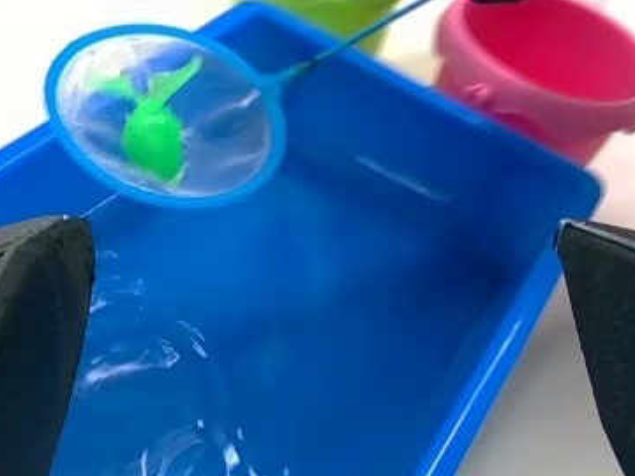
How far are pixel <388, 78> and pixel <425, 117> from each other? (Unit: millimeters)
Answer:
Approx. 25 mm.
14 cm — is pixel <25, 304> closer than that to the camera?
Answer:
Yes.
